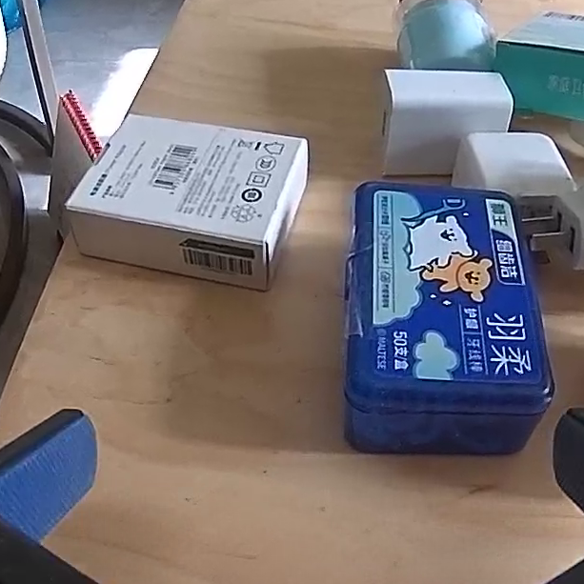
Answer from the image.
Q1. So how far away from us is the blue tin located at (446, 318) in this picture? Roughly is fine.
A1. 20 centimetres

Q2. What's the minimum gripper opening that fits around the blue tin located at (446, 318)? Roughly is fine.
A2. 6 centimetres

